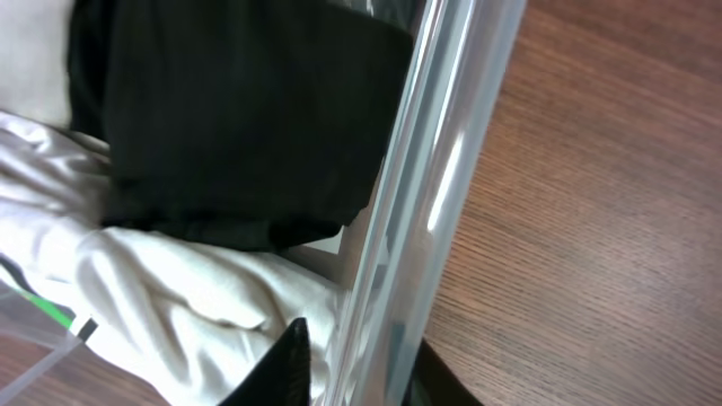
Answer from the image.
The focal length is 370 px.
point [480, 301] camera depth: 20 cm
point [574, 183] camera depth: 18 cm
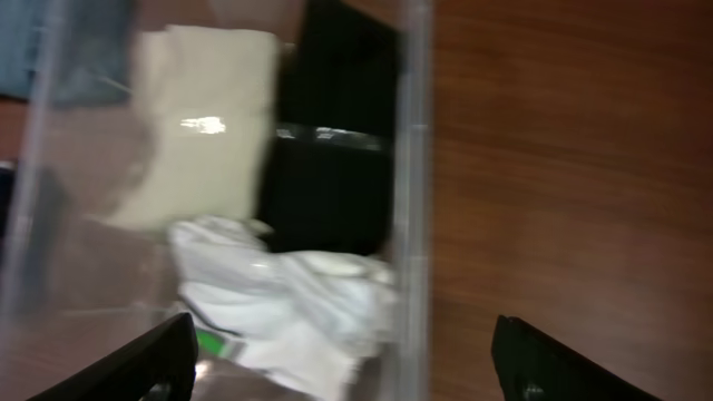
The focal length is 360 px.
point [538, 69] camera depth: 36 cm
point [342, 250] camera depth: 27 cm
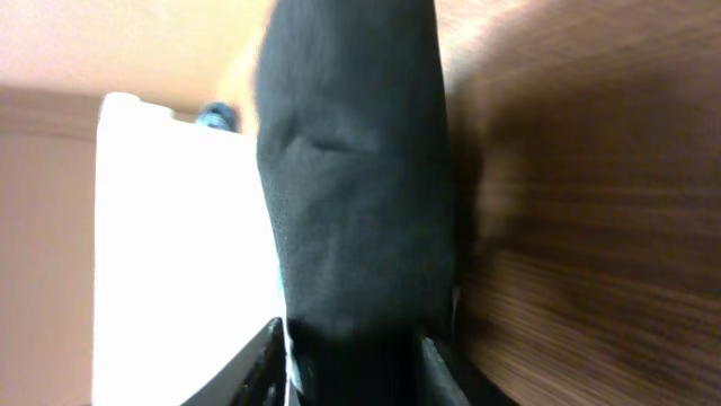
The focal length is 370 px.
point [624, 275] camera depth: 10 cm
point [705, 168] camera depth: 9 cm
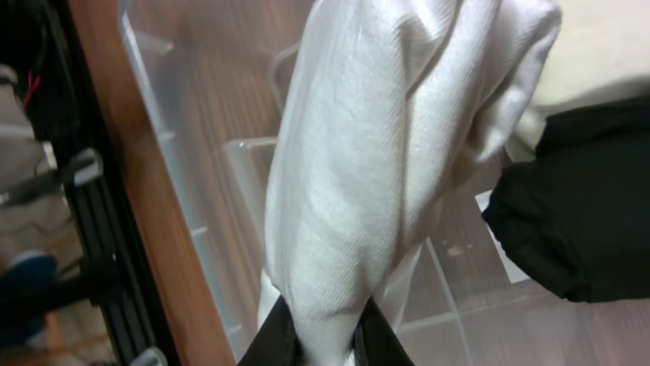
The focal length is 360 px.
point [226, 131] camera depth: 32 cm
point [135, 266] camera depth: 36 cm
